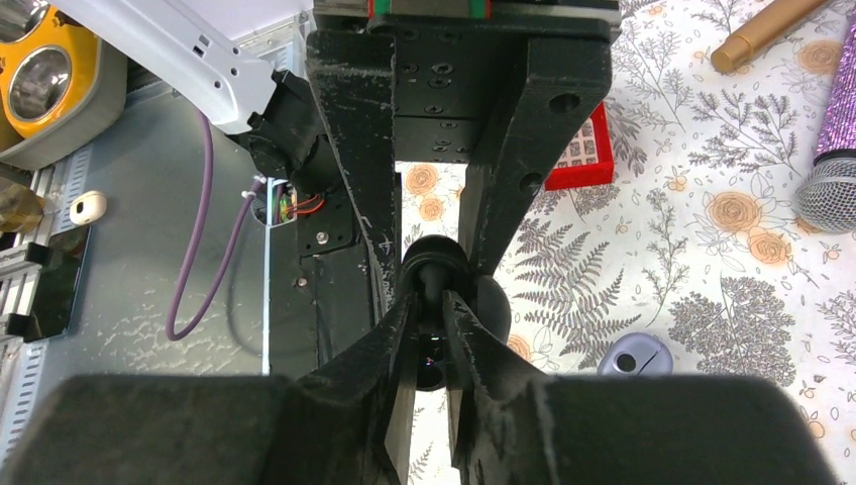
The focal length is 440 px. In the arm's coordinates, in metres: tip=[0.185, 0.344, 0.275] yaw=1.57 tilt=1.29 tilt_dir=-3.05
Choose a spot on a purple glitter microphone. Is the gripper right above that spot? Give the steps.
Purple glitter microphone: at (828, 191)
Going straight down, the gripper lands at: (519, 382)
Gap right in the image ≈ 0.248 m
Gap up in the image ≈ 0.128 m
Image right, in the arm's axes = (cos(yaw), sin(yaw)) = (cos(1.57), sin(1.57)) = (0.001, 1.000)
Image up, in the arm's axes = (-sin(yaw), cos(yaw)) = (-1.000, 0.001)
Move = gap right · image right + gap up · image up = 0.248 · (0.001, 1.000) + 0.128 · (-1.000, 0.001) = (-0.128, 0.248) m
Goal = tip + move = (0.185, 0.344) + (-0.128, 0.248) = (0.057, 0.592) m
Length of the move = √((-0.128)² + 0.248²) = 0.279 m
Lined up (within 0.02 m)? 0.279 ≥ 0.02, so no
